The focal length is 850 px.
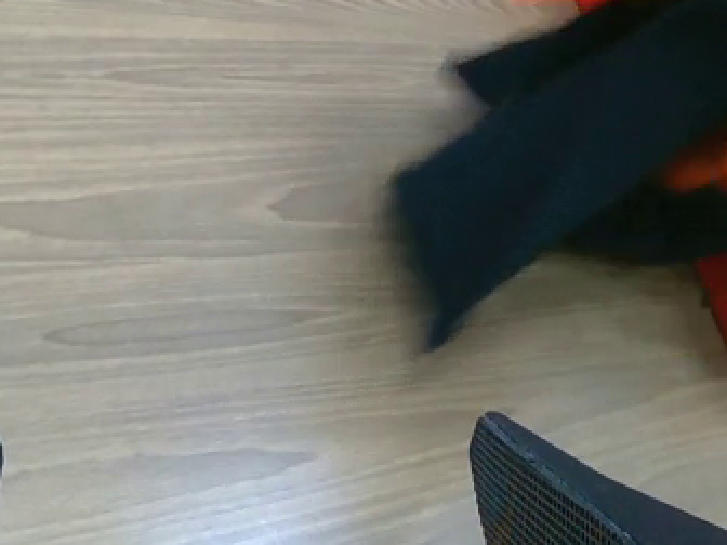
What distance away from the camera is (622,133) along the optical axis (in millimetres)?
406

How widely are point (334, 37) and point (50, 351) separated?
0.303 m

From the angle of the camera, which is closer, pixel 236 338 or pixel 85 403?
pixel 85 403

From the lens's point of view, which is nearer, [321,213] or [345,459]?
[345,459]

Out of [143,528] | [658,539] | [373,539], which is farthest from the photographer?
[373,539]

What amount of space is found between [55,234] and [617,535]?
0.400m

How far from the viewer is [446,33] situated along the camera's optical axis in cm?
64.3

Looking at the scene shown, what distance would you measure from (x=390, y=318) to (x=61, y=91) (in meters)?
0.233

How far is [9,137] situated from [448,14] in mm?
346

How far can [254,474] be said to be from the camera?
0.425m

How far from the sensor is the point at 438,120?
1.958 ft

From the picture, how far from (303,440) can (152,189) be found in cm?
16.6

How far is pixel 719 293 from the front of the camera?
2.000ft

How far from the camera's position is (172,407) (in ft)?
1.388

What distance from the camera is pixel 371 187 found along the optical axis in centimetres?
54.4

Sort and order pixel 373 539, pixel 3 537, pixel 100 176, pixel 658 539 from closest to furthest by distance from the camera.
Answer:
pixel 658 539
pixel 3 537
pixel 373 539
pixel 100 176

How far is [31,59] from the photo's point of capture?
484 millimetres

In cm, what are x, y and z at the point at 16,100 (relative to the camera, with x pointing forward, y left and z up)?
(46.7, 19.7, 9.8)

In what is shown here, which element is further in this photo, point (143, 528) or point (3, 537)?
point (143, 528)

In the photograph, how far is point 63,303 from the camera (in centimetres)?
42.4

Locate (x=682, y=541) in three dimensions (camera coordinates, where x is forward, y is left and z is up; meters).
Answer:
(0.091, -0.033, -0.028)

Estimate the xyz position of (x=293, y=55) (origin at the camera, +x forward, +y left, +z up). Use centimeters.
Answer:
(57.0, 4.8, 14.4)

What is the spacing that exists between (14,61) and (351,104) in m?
0.214
